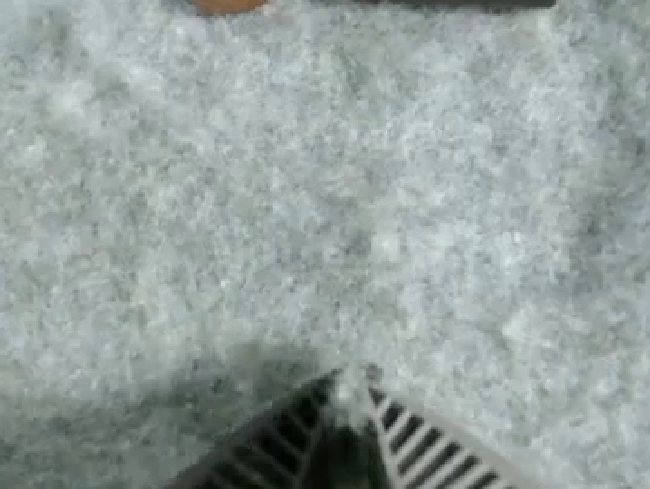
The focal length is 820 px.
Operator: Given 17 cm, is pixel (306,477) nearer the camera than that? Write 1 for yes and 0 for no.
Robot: 1
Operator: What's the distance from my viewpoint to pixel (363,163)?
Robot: 14.6 cm
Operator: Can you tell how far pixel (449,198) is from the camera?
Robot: 14.3 cm
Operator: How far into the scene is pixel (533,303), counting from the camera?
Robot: 13.8 cm
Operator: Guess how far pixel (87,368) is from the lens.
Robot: 15.1 cm
